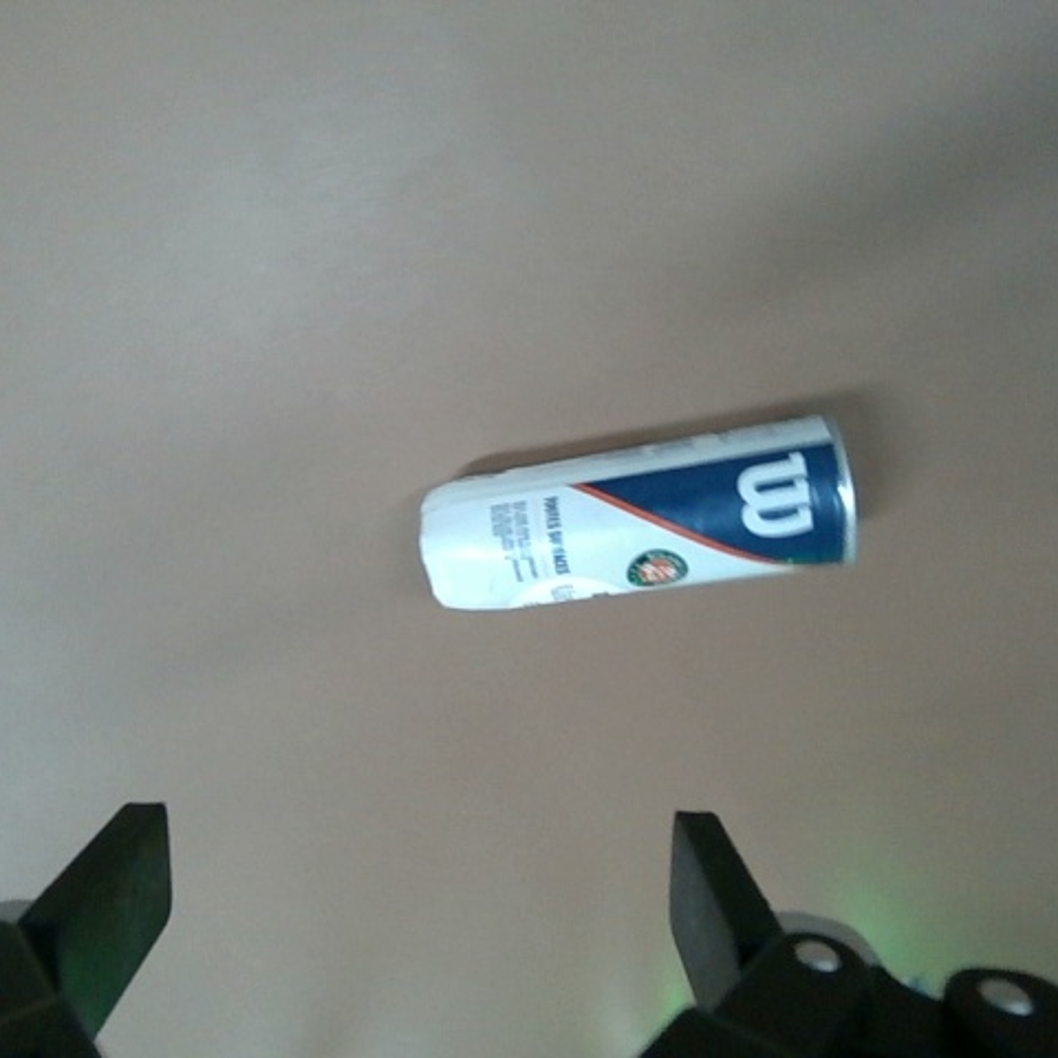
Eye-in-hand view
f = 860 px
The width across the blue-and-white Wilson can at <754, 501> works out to 7.0 cm.
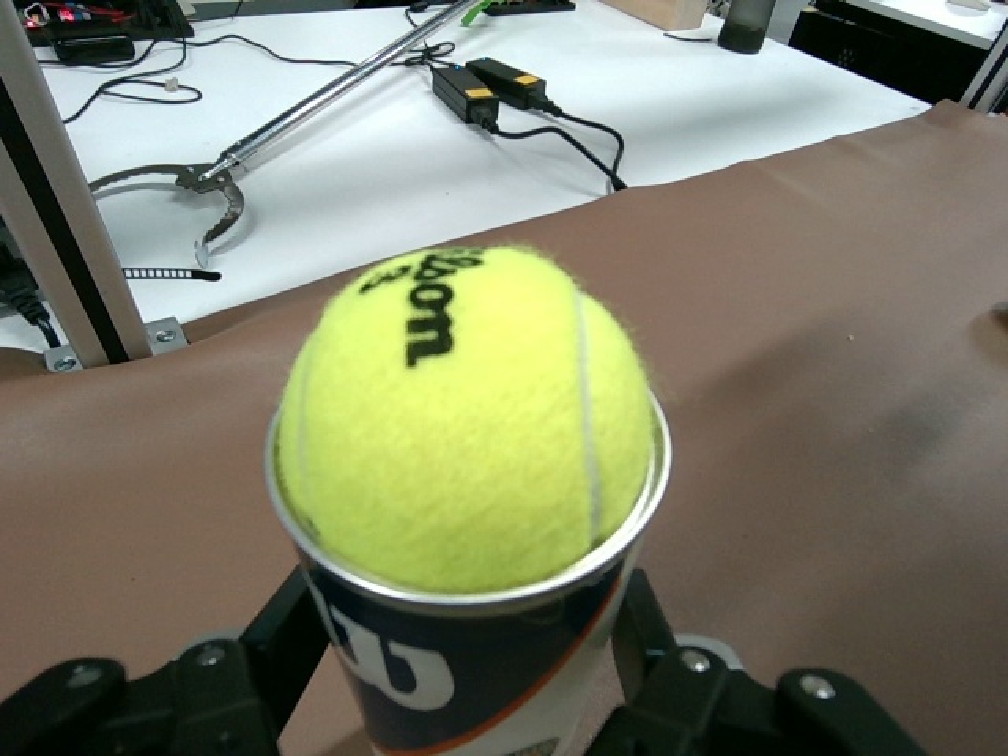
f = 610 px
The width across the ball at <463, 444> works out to 6.2 cm.
